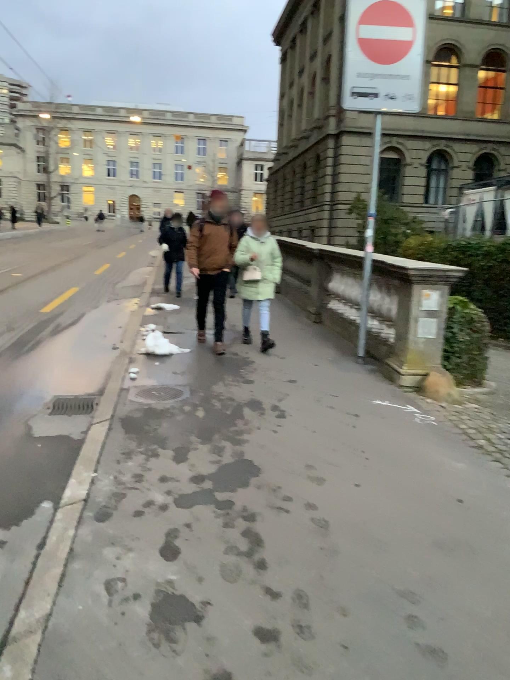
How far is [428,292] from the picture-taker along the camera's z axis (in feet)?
16.4

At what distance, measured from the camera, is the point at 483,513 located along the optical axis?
114 inches

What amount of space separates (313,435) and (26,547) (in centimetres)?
192

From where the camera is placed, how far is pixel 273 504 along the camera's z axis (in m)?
2.91

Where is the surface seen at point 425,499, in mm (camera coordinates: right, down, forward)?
(912, 889, 3014)

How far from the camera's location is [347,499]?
2982 millimetres

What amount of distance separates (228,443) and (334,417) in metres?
0.93

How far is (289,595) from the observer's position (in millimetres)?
2230

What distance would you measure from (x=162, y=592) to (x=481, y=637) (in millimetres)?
1191

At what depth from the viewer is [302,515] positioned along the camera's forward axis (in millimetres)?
2811

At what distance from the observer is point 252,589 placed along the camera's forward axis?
225 cm

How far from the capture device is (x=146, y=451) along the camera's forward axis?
11.5ft

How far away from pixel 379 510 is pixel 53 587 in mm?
1579

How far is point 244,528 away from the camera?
2.68 meters

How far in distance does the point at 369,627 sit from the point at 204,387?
113 inches

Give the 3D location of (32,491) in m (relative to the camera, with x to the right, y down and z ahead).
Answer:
(-1.24, 0.88, 3.15)

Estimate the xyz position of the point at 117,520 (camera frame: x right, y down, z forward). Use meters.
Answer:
(-0.66, 0.91, 2.73)
